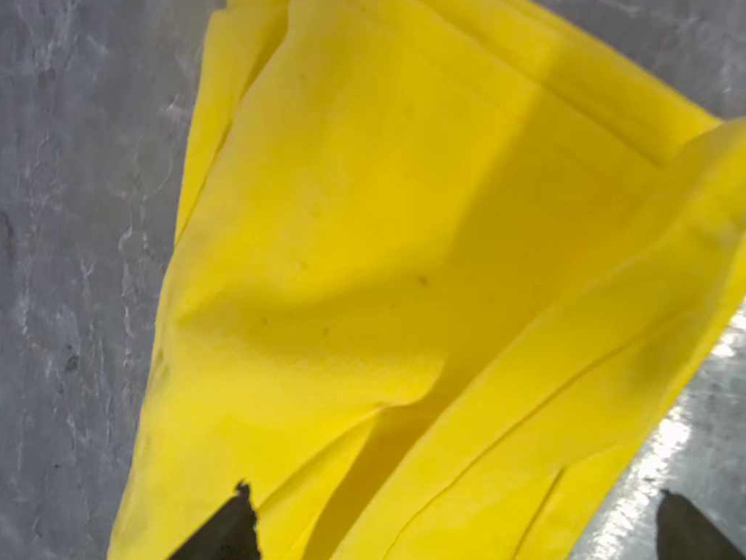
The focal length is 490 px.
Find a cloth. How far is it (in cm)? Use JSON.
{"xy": [479, 235], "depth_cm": 17.4}
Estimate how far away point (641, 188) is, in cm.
15.9
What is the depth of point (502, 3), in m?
0.159
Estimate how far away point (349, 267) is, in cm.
18.4
